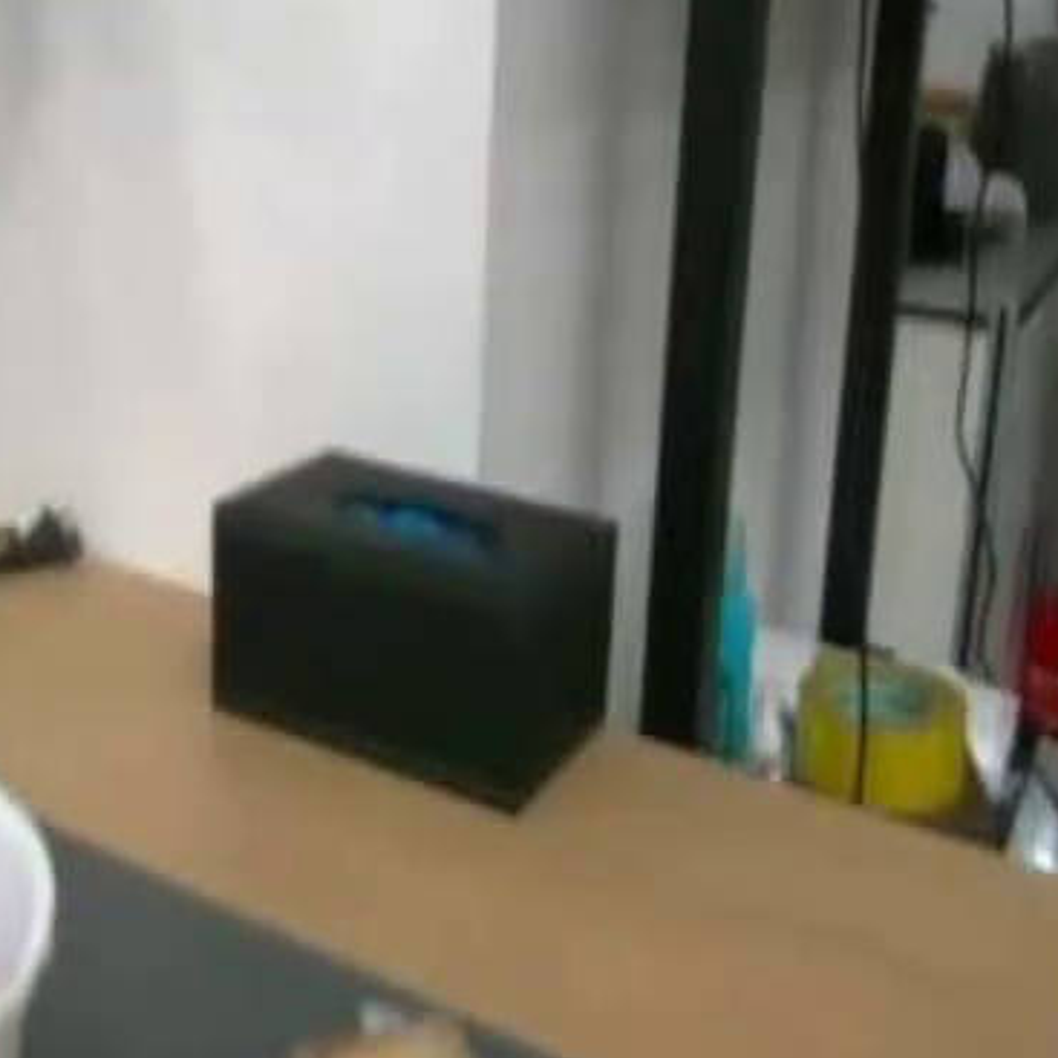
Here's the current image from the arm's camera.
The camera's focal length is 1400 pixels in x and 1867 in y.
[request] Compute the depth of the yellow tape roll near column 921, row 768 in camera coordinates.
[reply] 1012 mm
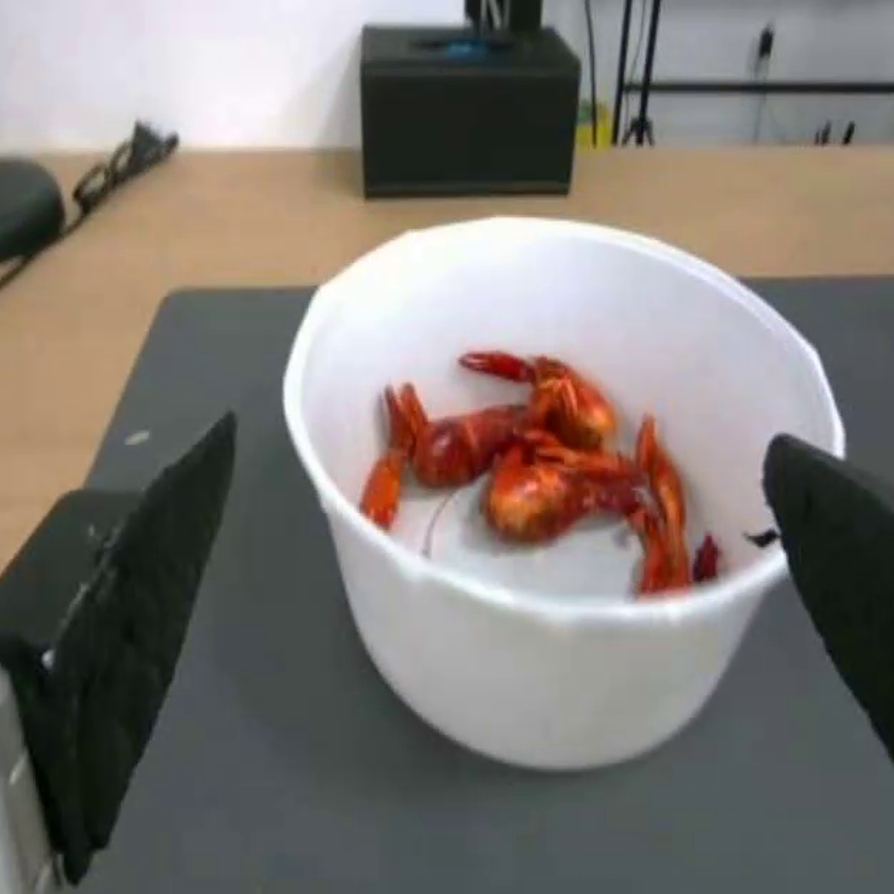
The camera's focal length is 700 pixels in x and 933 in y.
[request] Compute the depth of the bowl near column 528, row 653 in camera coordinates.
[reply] 240 mm
